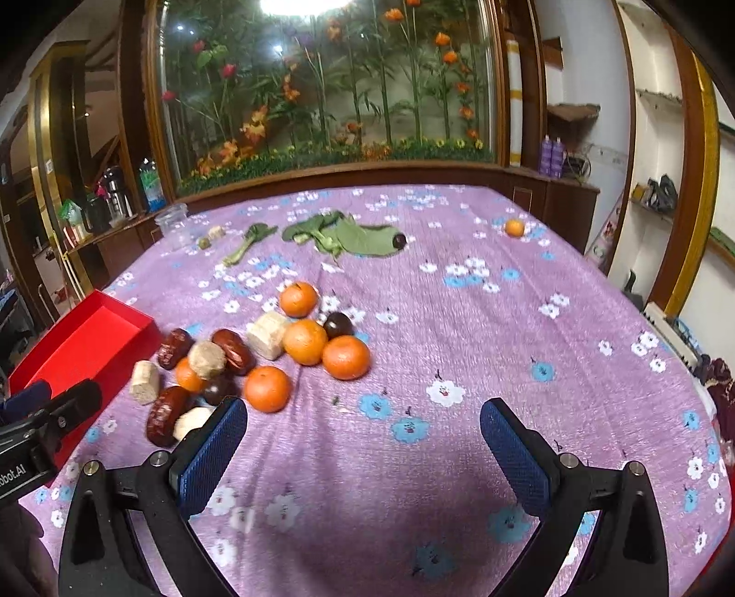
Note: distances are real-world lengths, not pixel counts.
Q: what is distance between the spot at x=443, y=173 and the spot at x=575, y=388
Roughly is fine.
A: 129 cm.
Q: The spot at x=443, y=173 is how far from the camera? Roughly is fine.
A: 120 cm.
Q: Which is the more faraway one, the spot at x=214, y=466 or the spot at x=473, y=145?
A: The spot at x=473, y=145.
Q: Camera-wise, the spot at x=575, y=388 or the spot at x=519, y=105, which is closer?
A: The spot at x=575, y=388.
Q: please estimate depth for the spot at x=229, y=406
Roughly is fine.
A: 9 cm.
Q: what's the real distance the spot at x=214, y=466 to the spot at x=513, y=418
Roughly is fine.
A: 10 cm.
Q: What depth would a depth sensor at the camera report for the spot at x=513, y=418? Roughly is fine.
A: 8 cm.
